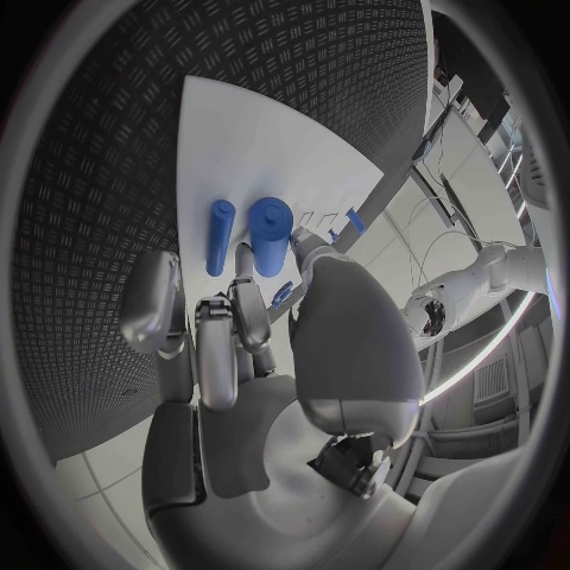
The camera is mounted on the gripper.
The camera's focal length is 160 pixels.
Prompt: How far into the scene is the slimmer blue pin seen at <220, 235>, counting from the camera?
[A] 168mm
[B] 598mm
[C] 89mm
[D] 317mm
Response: [C] 89mm

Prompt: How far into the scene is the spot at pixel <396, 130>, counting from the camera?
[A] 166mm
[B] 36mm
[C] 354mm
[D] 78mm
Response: [A] 166mm

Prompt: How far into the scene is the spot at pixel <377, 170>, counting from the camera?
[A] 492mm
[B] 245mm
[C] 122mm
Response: [B] 245mm

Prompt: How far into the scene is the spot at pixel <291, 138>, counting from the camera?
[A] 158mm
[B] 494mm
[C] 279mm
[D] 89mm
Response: [D] 89mm

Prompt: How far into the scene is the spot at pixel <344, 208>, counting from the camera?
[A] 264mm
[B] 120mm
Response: [A] 264mm

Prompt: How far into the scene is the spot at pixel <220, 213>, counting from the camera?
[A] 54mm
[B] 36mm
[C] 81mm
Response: [C] 81mm

